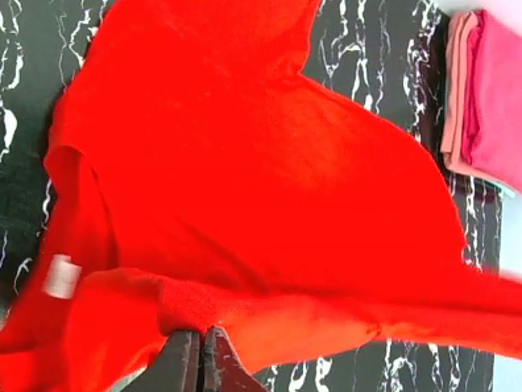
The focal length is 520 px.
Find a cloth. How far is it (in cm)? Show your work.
Location: (517, 82)
Edges: (506, 184), (521, 38)
Apparent span = √((521 − 506)² + (184 − 38)²) = 147 px
Actual span ≈ 21.3 cm
Distance = focal length × actual span / apparent span = 520 × 21.3 / 147 = 75.3 cm
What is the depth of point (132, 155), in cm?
38.8
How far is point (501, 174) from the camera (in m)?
0.72
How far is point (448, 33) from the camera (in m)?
0.71
